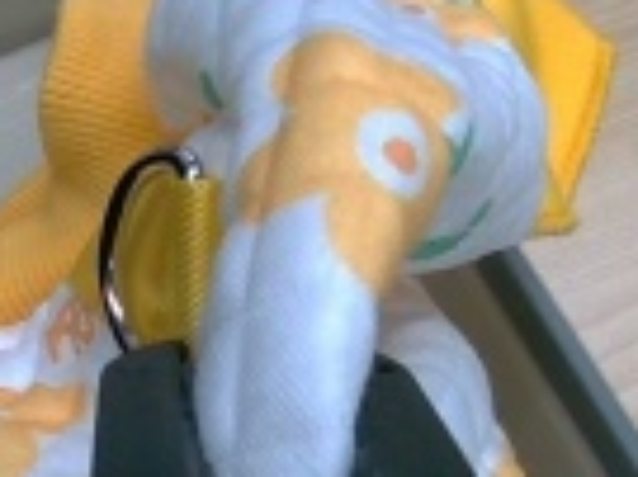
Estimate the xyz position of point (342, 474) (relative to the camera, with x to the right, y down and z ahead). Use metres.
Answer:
(0.002, 0.020, 0.085)

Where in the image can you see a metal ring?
(144, 238)

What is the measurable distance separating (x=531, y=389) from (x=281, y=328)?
5.69 inches

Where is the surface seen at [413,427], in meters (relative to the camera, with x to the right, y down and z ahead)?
(0.008, 0.017, 0.091)

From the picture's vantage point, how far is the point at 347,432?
0.087m

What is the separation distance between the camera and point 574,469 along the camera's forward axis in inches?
8.59

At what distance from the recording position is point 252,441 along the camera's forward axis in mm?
85

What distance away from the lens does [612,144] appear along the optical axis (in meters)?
0.345

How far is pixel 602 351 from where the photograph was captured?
0.312 metres

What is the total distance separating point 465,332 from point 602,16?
0.171 m

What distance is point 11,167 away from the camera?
0.308 m

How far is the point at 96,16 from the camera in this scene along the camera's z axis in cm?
17.3

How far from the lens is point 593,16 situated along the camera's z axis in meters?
0.367
